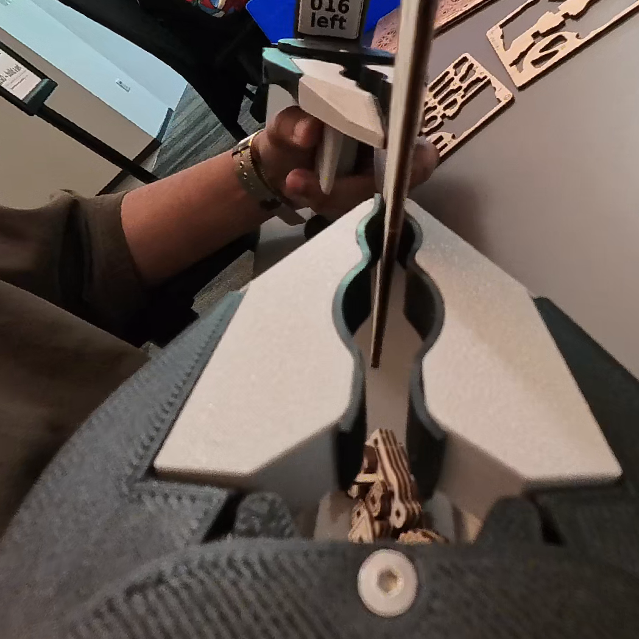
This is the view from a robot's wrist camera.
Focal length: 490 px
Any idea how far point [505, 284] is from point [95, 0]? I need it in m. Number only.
1.36
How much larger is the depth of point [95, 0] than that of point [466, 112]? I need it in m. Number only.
0.79
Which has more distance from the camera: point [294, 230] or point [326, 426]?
point [294, 230]
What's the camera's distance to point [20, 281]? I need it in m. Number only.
0.40
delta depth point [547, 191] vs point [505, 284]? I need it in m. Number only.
0.15
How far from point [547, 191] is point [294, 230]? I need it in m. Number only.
0.22
